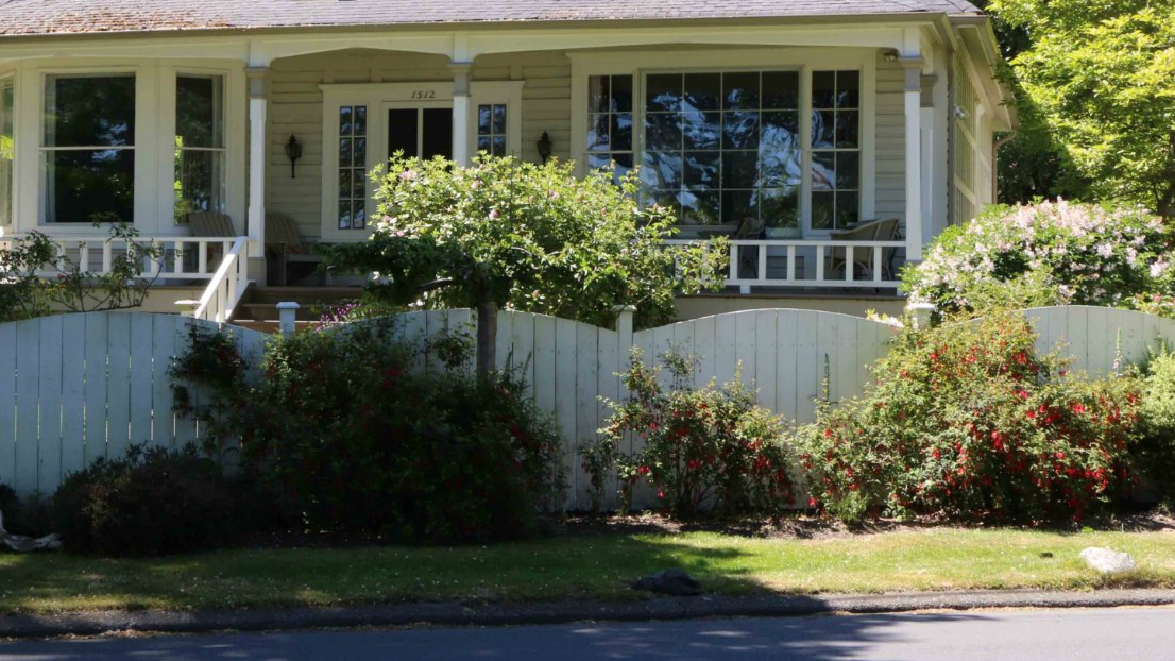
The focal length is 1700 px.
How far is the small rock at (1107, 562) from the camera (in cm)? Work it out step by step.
Edge pixels: (1080, 556), (1135, 562)
Real size ≈ 31.3 cm
Apparent size = √((1135 - 1080)² + (562 - 556)²) = 55 px
Distance from the camera = focal length × real size / apparent size = 1700 × 31.3 / 55 = 967.5 cm
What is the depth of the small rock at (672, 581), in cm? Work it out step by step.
Edge pixels: (632, 583), (700, 583)
Real size ≈ 37.4 cm
Apparent size = 700 - 632 = 68 px
Distance from the camera = focal length × real size / apparent size = 1700 × 37.4 / 68 = 935.0 cm
